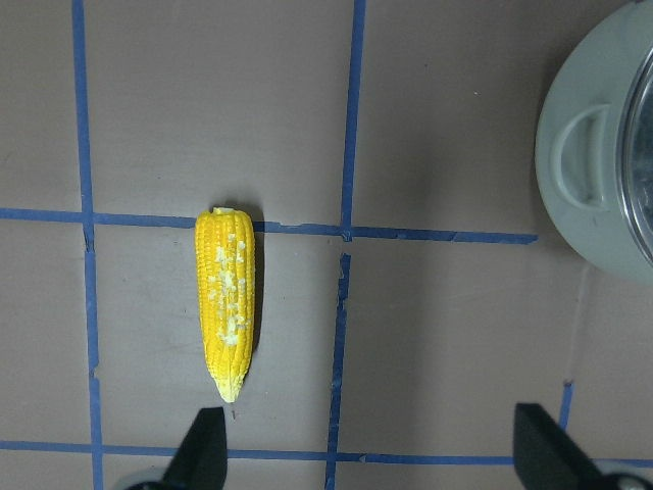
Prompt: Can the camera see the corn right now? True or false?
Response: true

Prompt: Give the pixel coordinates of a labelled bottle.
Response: I can't see the labelled bottle here.

